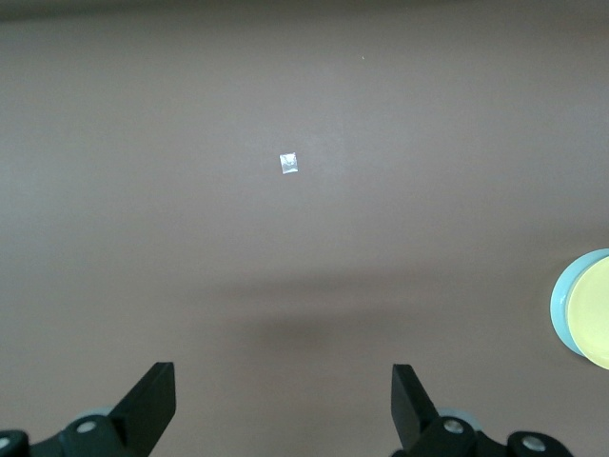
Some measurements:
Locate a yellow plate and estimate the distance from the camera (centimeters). (592, 313), 55.3 centimeters
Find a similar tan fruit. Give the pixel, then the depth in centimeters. I don't see any similar tan fruit in this image.
